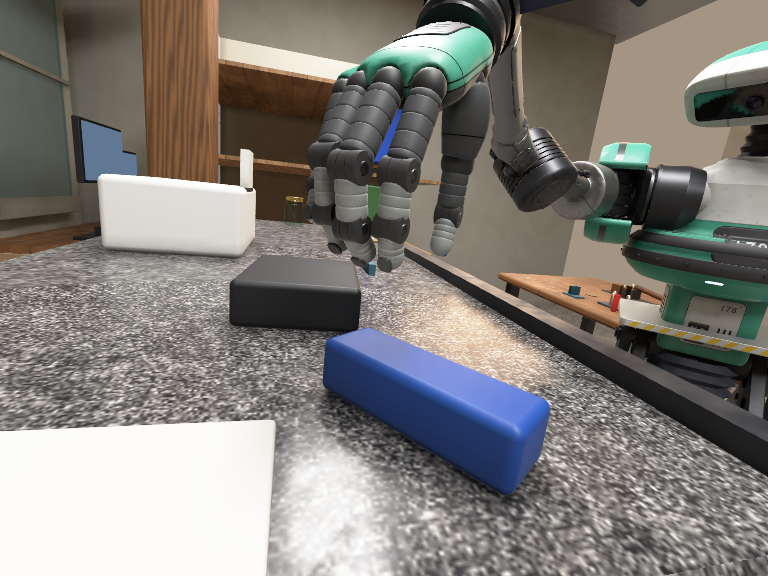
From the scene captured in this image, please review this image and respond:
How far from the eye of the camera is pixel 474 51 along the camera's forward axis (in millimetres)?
201

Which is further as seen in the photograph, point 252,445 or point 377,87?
point 252,445

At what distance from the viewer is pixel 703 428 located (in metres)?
0.33

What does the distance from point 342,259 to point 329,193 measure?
2.681ft

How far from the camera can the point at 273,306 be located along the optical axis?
17.88 inches

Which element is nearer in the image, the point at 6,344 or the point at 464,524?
the point at 464,524

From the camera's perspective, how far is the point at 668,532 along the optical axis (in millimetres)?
220

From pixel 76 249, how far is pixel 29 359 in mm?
573

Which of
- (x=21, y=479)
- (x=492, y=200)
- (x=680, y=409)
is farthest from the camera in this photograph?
(x=492, y=200)

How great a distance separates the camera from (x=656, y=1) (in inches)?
144.44

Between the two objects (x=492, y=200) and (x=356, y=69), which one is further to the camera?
(x=492, y=200)

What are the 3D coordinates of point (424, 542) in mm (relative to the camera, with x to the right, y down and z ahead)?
(21, 134, 197)

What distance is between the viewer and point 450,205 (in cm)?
25.1

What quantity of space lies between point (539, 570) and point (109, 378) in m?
0.34

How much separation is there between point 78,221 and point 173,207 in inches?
148.19

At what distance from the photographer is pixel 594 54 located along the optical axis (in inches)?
173.64

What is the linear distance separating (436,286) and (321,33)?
154.15 inches

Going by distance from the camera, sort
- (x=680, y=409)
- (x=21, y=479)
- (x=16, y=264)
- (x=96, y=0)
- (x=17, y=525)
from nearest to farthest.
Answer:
(x=17, y=525)
(x=21, y=479)
(x=680, y=409)
(x=16, y=264)
(x=96, y=0)

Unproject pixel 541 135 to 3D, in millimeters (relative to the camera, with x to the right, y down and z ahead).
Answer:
(225, -218, 533)

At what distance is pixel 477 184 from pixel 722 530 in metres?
4.57

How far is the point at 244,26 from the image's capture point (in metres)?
3.54

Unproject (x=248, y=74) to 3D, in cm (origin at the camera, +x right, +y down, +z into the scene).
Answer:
(-72.4, -114.1, 199.4)

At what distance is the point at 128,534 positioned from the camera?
165mm
